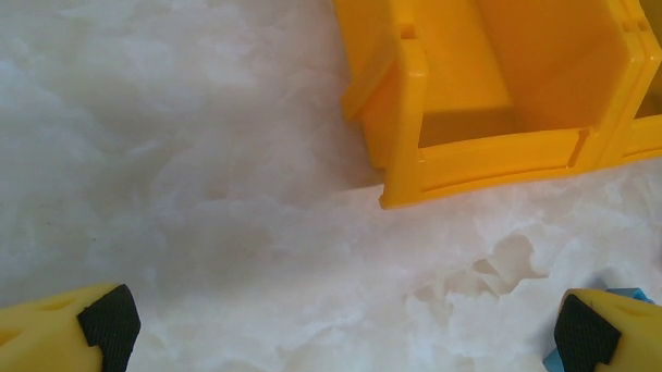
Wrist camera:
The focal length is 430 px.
(1) The orange bin at (504, 52) within 10 cm of the fingers' ends?
Solution: No
